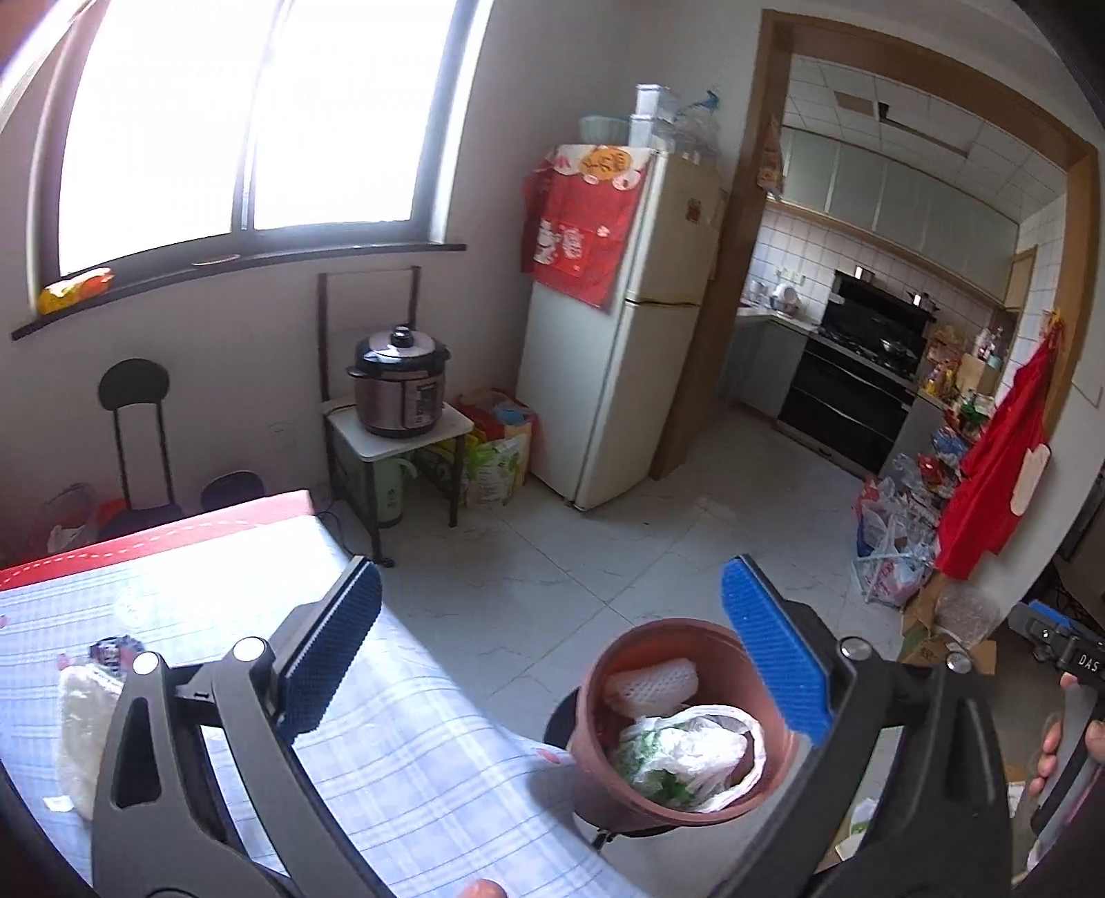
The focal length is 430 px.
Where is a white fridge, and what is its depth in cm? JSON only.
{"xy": [600, 372], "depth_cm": 144.8}
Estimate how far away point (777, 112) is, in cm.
121.4
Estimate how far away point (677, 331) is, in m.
1.537
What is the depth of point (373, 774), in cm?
23.1
